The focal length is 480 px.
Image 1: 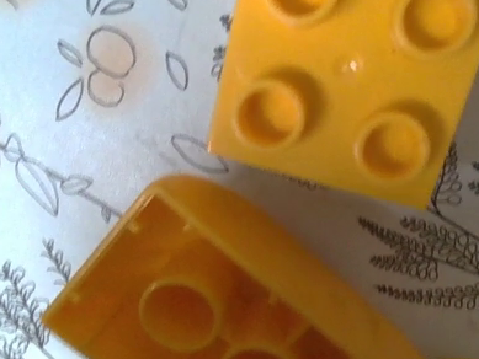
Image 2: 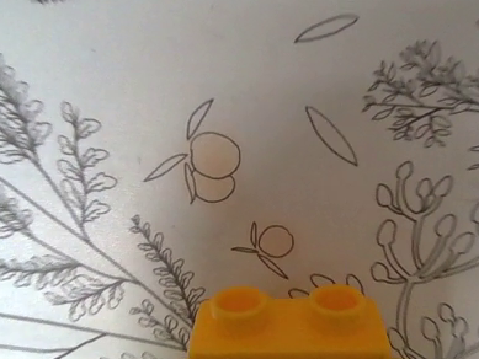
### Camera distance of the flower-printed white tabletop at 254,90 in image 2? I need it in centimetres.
8.6

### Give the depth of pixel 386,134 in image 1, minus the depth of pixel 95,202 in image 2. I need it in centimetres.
-3.1

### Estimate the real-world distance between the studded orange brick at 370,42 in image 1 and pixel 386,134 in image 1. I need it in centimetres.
1.2

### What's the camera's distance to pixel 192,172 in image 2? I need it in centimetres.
9.1

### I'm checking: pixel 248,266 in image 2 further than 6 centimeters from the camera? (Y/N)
Y

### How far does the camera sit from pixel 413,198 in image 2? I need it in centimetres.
8.8

